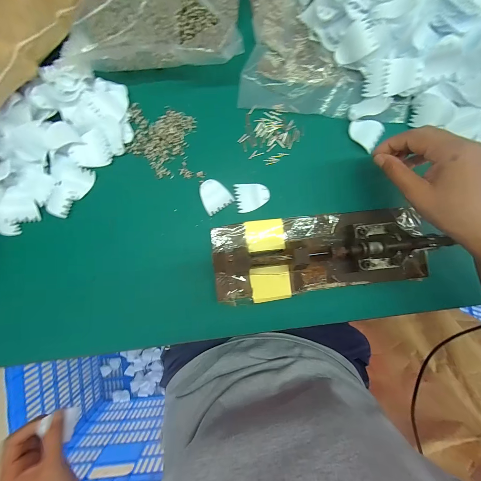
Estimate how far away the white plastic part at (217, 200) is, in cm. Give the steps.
Edge pixels: (204, 181), (222, 209)
Physical span ≈ 4.6 cm
Span in the image = sqrt((222 - 204)^2 + (209 - 181)^2) = 33 px
Focal length ≈ 240 px
Distance from the camera = focal length * physical span / span in the image = 240 * 4.6 / 33 = 33.5 cm
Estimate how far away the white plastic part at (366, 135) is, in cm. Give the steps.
Edge pixels: (348, 130), (384, 130)
Physical span ≈ 5.0 cm
Span in the image = 384 - 348 = 36 px
Distance from the camera = focal length * physical span / span in the image = 240 * 5.0 / 36 = 33.3 cm
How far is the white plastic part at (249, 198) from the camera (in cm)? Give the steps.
Edge pixels: (235, 197), (270, 197)
Physical span ≈ 4.8 cm
Span in the image = 270 - 235 = 35 px
Distance from the camera = focal length * physical span / span in the image = 240 * 4.8 / 35 = 32.9 cm
